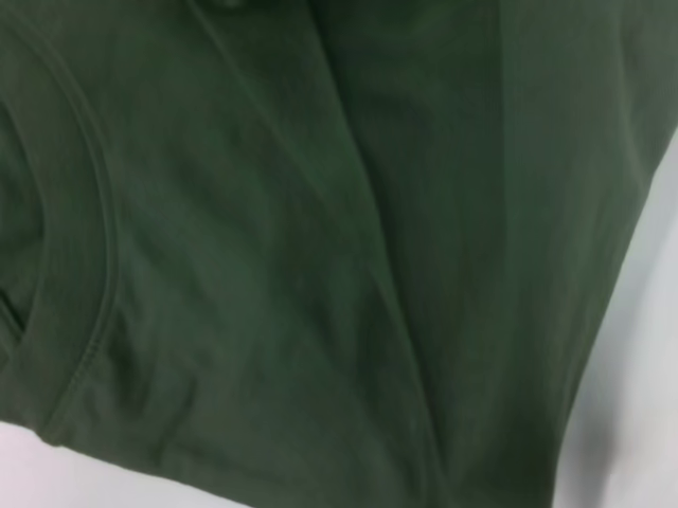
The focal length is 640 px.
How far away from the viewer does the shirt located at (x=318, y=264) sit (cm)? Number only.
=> 21.4
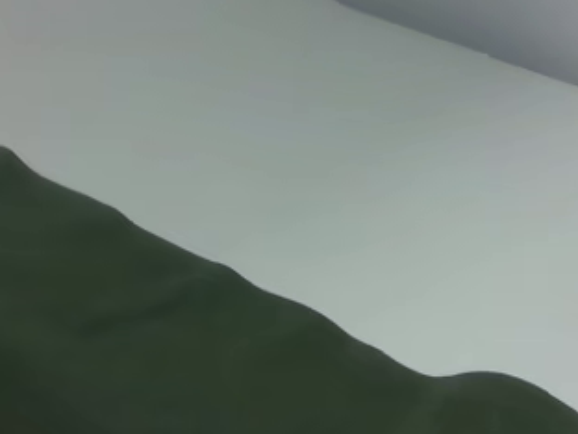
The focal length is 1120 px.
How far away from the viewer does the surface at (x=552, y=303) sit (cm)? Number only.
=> 54.9
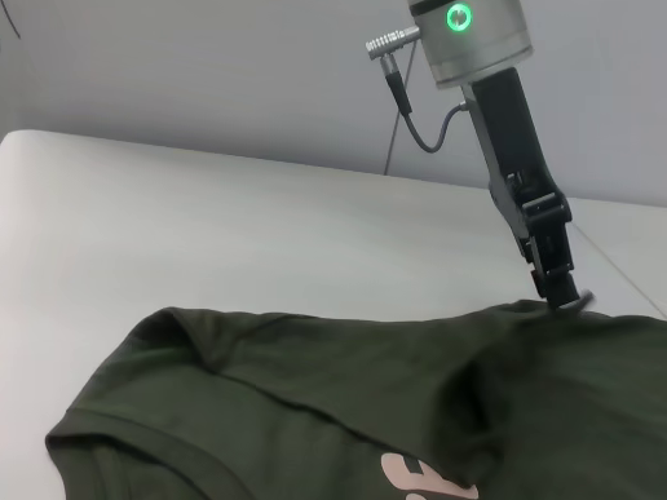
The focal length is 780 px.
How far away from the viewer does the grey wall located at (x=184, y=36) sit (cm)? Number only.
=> 76.2
